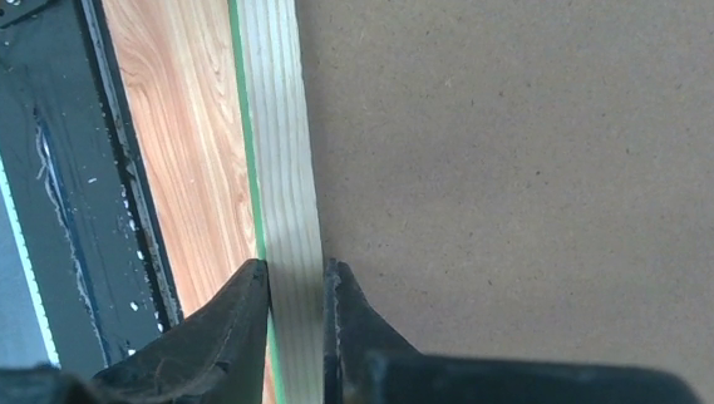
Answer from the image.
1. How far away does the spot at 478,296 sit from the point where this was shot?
17.5 centimeters
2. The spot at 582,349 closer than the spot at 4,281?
yes
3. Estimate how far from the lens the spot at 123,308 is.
41.7 centimeters
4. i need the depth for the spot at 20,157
42.5 centimeters
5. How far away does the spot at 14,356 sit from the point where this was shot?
46.0 centimeters
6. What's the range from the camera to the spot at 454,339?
17.5 centimeters
